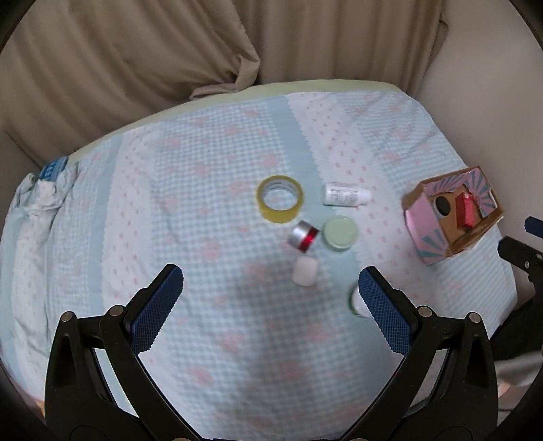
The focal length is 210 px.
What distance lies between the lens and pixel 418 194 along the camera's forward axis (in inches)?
14.59

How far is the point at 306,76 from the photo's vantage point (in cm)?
74.7

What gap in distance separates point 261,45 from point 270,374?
927 millimetres

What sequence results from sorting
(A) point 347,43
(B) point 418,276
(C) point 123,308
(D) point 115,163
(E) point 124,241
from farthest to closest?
(A) point 347,43, (D) point 115,163, (E) point 124,241, (B) point 418,276, (C) point 123,308

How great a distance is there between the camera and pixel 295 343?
1.048ft

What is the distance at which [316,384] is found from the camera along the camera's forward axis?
275 millimetres

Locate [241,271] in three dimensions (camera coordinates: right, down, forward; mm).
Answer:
(-60, 120, 389)

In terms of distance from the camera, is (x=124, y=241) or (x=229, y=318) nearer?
(x=229, y=318)

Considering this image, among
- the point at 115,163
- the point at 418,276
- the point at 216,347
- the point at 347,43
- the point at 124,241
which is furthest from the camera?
the point at 347,43

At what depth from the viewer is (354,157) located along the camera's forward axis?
1.676 feet

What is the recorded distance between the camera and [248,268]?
391 mm

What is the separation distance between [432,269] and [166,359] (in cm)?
60.6

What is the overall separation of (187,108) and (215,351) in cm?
73.5

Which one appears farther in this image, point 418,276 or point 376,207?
point 376,207

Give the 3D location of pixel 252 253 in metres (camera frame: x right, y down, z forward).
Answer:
(-0.039, 0.087, 0.406)

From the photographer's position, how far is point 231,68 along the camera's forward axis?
0.606 metres

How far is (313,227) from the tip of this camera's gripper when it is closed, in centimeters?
27.4

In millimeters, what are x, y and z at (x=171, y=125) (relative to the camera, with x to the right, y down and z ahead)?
(-330, -276, 594)

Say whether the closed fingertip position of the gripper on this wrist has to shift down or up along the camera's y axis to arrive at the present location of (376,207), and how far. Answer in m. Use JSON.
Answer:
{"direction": "up", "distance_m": 0.039}

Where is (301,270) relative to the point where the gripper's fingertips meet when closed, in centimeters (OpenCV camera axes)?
(5.6, 8.2, 25.0)

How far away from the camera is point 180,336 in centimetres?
32.2

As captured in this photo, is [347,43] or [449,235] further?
[347,43]

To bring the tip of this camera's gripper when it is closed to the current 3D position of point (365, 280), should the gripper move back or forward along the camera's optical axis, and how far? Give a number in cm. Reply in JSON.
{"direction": "back", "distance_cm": 3.2}

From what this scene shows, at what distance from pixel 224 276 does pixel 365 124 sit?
0.582 meters

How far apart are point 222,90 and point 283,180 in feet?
1.601

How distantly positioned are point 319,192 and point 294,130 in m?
0.212

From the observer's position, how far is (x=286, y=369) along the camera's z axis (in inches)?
11.56
